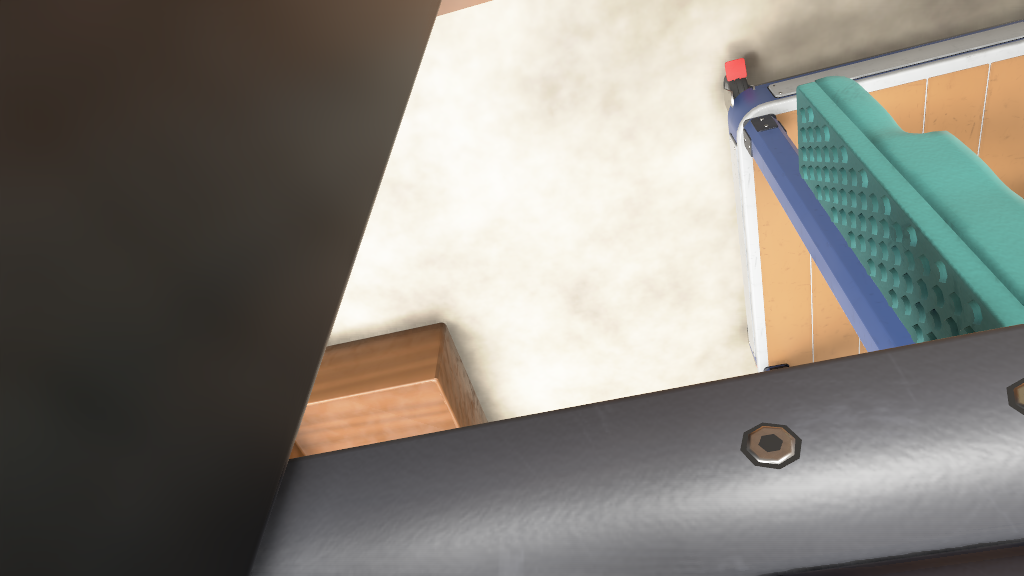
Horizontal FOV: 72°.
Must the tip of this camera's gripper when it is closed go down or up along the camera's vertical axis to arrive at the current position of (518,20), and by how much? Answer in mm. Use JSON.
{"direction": "up", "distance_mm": 420}

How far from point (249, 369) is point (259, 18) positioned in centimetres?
4.4

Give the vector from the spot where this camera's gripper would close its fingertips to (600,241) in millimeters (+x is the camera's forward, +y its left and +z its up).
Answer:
(1261, -174, 73)

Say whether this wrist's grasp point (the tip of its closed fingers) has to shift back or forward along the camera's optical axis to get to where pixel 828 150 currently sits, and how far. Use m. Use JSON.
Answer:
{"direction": "back", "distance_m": 0.026}

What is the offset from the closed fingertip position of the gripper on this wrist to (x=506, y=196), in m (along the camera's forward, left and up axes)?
(1.201, 0.015, 0.156)

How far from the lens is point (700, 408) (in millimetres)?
63

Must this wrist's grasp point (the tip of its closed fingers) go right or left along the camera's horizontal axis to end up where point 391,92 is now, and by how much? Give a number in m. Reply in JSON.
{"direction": "left", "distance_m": 0.026}

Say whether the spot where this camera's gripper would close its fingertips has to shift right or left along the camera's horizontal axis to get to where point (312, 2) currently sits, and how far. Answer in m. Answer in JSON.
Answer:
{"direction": "left", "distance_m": 0.033}

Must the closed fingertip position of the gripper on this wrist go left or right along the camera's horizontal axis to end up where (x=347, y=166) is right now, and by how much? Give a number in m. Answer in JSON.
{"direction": "left", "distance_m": 0.027}

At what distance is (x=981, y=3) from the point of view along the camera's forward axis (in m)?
1.13

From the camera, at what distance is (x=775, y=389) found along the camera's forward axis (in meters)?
0.06

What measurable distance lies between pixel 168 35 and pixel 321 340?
3.4 centimetres

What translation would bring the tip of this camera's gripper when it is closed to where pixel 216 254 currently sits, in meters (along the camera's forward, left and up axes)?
(-0.088, 0.031, -0.017)

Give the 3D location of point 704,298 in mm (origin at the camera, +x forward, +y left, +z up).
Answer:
(1497, -411, -22)

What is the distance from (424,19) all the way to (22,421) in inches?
5.85

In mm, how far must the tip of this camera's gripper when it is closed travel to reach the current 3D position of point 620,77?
1128

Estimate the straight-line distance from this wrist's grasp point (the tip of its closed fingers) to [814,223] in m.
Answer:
0.78

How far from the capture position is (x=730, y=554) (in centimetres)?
5.2

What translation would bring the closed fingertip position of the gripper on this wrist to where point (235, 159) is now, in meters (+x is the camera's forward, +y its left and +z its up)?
(-0.081, 0.032, -0.007)

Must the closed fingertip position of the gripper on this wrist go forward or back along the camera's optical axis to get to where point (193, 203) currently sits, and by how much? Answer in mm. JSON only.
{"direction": "back", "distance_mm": 90}
